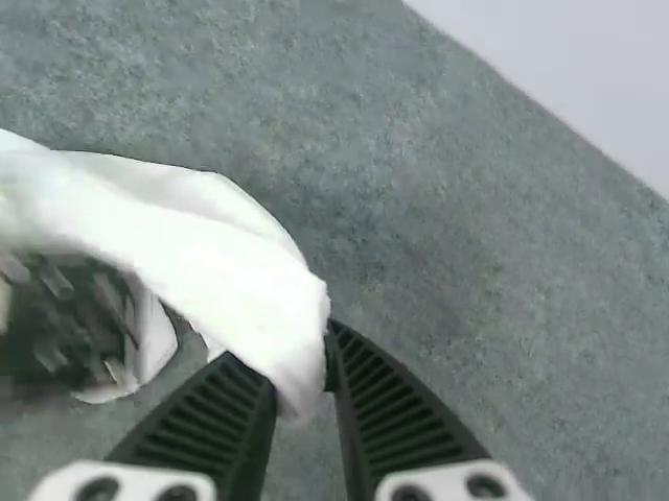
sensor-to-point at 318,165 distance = 32.9 centimeters
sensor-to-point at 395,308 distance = 33.5 centimeters
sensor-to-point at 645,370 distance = 40.8 centimeters
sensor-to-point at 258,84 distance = 32.3 centimeters
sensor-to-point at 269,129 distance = 32.1 centimeters
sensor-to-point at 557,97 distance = 39.3 centimeters
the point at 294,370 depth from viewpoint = 11.5 centimeters
